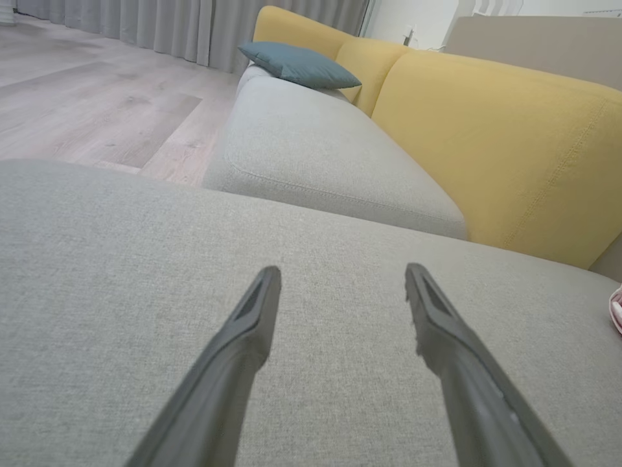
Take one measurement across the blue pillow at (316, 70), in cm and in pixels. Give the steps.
True size: about 65.9 cm
Edge pixels: (240, 46), (360, 84)
Size in the image = sqrt((360 - 240)^2 + (84 - 46)^2) = 126 px
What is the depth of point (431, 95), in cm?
106.5
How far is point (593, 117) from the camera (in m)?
0.568
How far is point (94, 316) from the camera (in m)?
0.189
